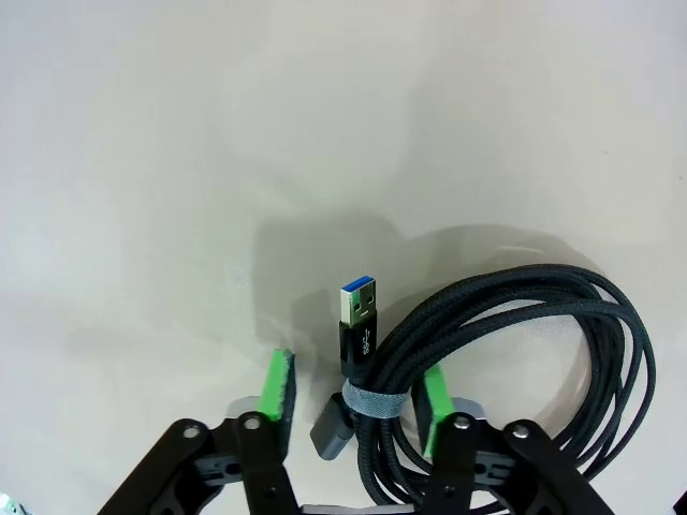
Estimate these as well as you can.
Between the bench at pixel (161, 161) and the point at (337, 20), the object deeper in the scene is the bench at pixel (161, 161).
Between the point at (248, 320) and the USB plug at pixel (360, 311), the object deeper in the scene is the point at (248, 320).
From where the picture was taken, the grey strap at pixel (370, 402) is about 13.0 cm away.
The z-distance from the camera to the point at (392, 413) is 13.3 cm.
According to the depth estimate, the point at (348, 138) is 12.4 cm from the camera.
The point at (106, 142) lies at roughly 12.7 cm from the camera.
